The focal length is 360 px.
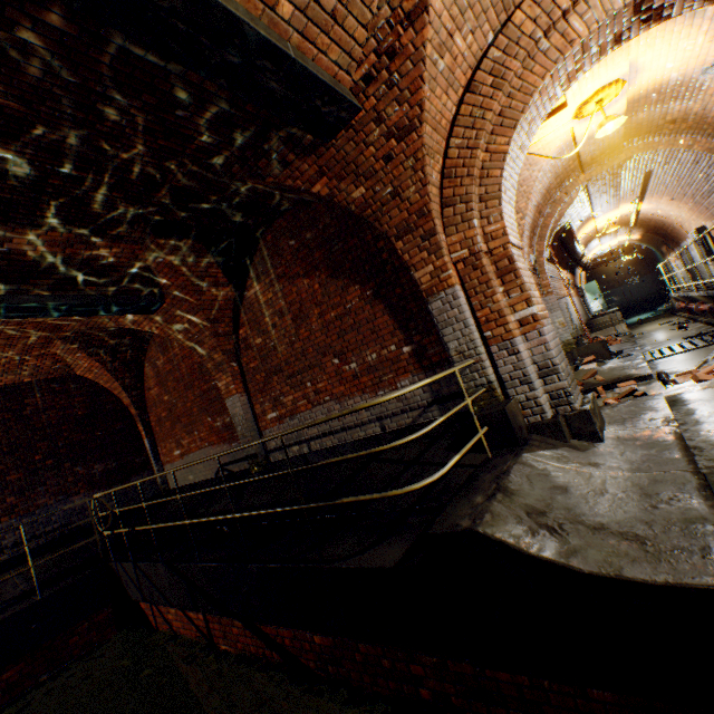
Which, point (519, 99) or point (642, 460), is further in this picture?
point (519, 99)

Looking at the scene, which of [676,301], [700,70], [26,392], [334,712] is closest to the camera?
[334,712]

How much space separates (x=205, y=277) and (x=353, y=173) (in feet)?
11.7

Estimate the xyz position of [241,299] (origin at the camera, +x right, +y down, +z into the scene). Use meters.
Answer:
(-2.33, -1.16, 7.20)

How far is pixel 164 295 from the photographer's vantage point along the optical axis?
6.66 metres

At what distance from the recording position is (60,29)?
250 cm

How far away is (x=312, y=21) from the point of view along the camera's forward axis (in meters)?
3.02

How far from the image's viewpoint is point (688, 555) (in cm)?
201

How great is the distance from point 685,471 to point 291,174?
5.06m

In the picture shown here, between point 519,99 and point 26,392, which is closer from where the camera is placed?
point 519,99

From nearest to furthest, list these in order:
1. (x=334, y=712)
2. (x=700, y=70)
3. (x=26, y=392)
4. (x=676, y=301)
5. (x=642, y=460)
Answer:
(x=642, y=460), (x=334, y=712), (x=700, y=70), (x=26, y=392), (x=676, y=301)

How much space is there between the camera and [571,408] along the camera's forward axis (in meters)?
4.12

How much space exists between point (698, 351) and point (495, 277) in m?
6.09

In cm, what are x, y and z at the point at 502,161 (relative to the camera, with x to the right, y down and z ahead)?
(170, -229, 417)

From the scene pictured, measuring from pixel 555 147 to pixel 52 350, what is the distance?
11613mm

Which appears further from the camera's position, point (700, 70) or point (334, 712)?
point (700, 70)

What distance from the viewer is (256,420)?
7.45m

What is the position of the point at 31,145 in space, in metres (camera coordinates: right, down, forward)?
(-3.17, -2.06, 3.48)

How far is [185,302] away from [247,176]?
3.12 metres

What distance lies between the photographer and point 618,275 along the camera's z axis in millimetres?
27625

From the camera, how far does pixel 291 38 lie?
10.00ft

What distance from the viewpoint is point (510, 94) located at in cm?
402

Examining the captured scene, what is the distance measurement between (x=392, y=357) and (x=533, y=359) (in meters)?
1.92
